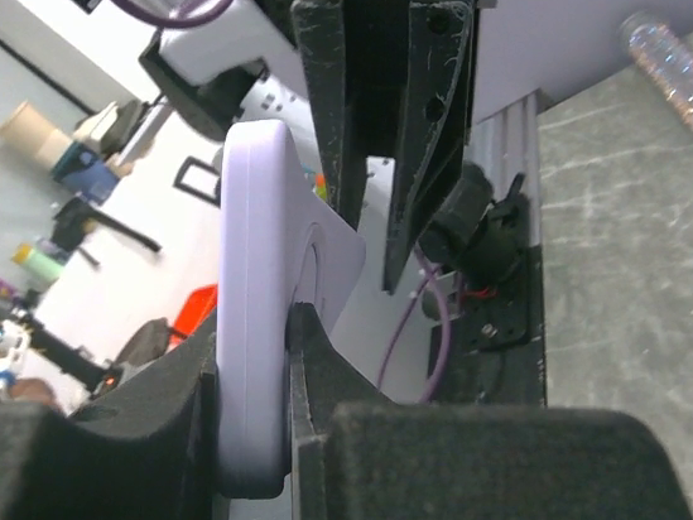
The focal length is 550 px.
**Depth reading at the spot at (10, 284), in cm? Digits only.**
251.4

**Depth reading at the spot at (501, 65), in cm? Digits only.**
74.7

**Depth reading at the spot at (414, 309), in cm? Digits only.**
67.2

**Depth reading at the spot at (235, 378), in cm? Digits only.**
9.6

